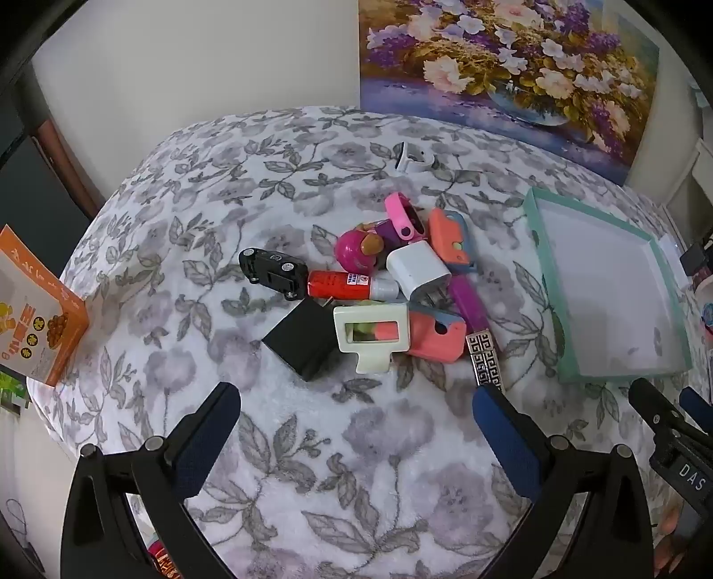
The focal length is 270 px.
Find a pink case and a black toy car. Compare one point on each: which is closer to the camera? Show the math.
Pink case: pixel (434, 340), depth ~ 19.8 cm
Black toy car: pixel (272, 271), depth ~ 22.5 cm
Comparison: 19.8 < 22.5
Closer to the camera: pink case
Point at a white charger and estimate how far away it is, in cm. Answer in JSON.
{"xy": [419, 269], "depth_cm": 22.0}
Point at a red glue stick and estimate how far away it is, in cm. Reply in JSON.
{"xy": [345, 285], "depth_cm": 22.4}
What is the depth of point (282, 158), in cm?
34.9
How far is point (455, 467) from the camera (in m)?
0.171
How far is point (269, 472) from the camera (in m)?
0.175
